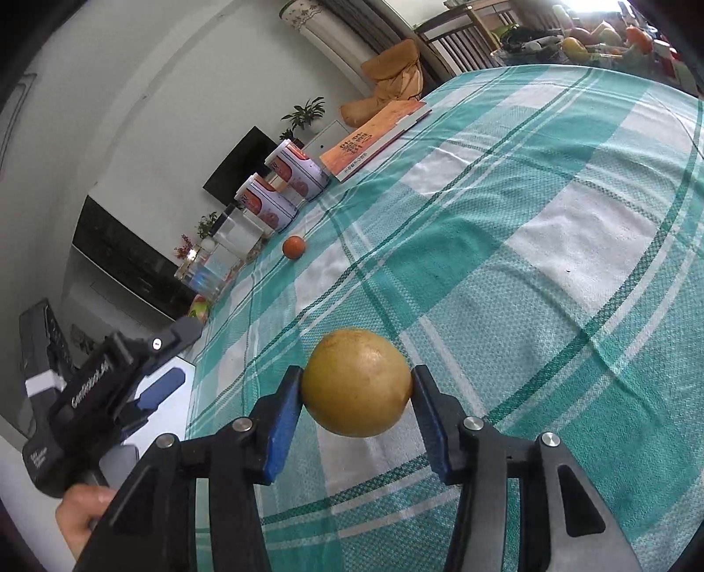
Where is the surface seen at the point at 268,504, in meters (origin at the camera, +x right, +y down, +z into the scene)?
(-0.066, 0.151, 0.154)

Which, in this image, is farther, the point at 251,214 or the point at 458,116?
the point at 251,214

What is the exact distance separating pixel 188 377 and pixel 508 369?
1.651 feet

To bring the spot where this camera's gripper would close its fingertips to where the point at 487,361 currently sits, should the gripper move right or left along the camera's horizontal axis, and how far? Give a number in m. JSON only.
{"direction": "right", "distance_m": 0.063}

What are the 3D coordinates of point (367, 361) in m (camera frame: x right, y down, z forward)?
(0.004, 0.023, 0.106)

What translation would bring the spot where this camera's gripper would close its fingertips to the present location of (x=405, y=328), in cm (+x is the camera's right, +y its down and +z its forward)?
(3.0, -2.0, 4.0)

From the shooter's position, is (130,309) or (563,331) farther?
(130,309)

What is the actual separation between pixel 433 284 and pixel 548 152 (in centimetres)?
15.3

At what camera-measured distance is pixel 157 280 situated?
8.871 feet

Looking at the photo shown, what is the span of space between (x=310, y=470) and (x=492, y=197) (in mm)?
231

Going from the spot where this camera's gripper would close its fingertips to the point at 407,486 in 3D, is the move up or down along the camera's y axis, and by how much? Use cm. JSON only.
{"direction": "down", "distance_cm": 5.4}

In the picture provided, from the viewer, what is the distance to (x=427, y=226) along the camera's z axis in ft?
0.679

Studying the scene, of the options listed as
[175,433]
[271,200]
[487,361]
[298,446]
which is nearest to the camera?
[487,361]

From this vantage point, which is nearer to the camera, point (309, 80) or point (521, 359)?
point (521, 359)

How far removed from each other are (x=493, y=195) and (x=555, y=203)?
52mm

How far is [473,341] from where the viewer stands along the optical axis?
132mm

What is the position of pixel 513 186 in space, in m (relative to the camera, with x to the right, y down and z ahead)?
(0.117, -0.086, 0.163)

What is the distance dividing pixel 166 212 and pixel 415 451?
132.51 inches

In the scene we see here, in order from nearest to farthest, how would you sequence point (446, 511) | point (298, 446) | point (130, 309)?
1. point (446, 511)
2. point (298, 446)
3. point (130, 309)

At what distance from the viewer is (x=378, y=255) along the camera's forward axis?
9.06 inches

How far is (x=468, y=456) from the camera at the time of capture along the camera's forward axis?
64 mm

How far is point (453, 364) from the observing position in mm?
133

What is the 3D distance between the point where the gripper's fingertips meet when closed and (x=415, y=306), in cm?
6.7

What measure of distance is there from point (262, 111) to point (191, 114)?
79.3 cm

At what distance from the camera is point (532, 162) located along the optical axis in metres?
0.160

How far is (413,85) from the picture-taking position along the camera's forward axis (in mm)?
1247

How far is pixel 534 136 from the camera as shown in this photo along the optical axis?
0.557 feet
